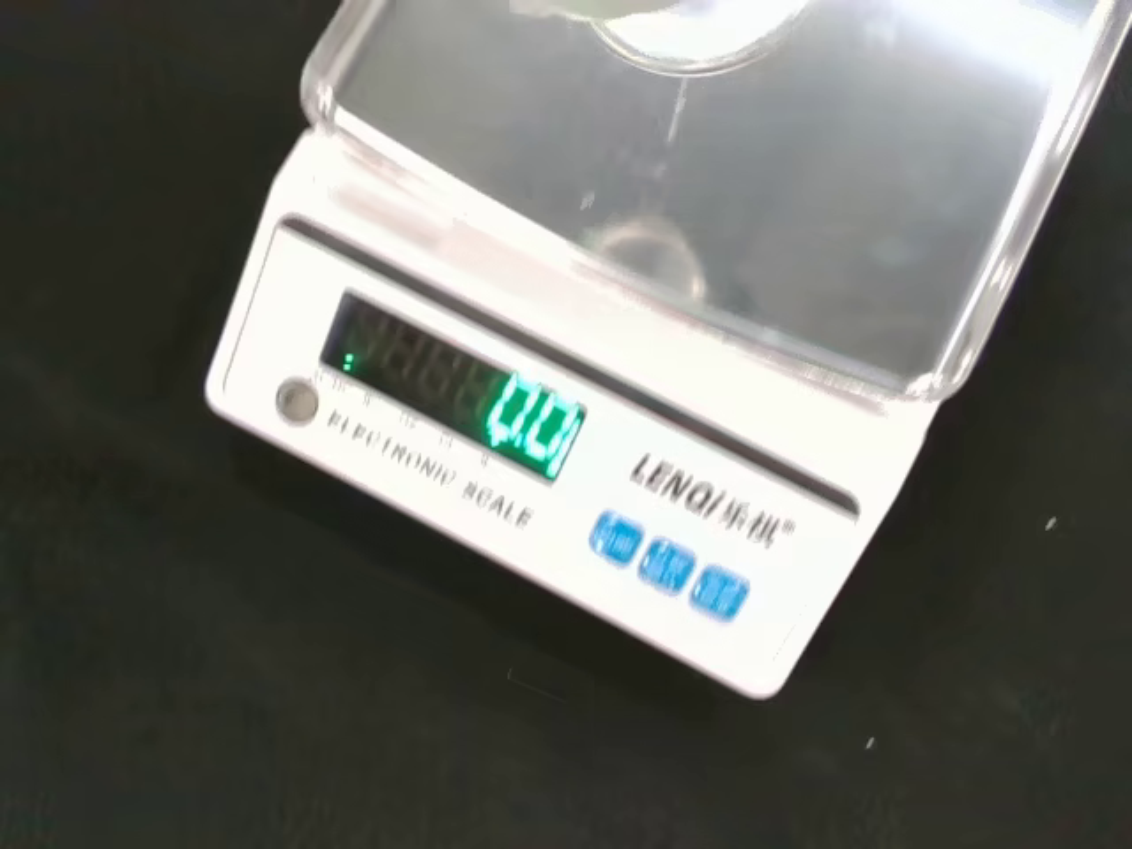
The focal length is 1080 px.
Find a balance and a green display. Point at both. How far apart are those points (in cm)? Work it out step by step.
Balance: pixel (623, 287), depth ≈ 28.0 cm
Green display: pixel (504, 411), depth ≈ 30.2 cm
Gap across the image ≈ 4.5 cm
Depth gap = 30.2 − 28.0 = 2.2 cm
Distance = √(gap across the image² + depth gap²) = √(4.5² + 2.2²) = 5.0 cm
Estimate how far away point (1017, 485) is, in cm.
33.8
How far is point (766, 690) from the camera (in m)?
0.305
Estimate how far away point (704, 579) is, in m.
0.299
